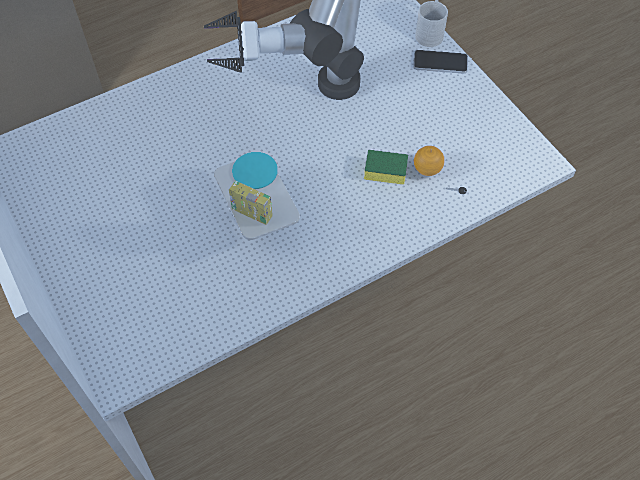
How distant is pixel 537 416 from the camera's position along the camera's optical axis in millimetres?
2469

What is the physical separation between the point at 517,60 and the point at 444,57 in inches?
50.58

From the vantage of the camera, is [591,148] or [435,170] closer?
[435,170]

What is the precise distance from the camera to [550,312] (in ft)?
8.723

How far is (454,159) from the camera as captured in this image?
193.7 centimetres

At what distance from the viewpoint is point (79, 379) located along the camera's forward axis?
148.5 cm

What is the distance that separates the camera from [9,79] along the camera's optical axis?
288.0 centimetres

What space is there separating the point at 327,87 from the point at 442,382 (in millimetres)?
1054

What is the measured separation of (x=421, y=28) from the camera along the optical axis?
209.9 centimetres

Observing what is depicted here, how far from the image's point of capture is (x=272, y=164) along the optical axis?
1.813 m

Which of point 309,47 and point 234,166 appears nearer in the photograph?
point 309,47

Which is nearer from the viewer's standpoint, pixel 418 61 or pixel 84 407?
pixel 84 407

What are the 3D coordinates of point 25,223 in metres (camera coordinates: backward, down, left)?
(-1.843, -0.038, 0.685)

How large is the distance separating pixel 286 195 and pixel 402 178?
11.52 inches

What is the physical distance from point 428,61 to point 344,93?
260 mm

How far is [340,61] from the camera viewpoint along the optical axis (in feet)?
6.317

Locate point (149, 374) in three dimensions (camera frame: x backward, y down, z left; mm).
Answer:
(-1645, 279, 354)

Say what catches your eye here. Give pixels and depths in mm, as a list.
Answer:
- phone [440, 61]: 2099 mm
- coaster [255, 170]: 1805 mm
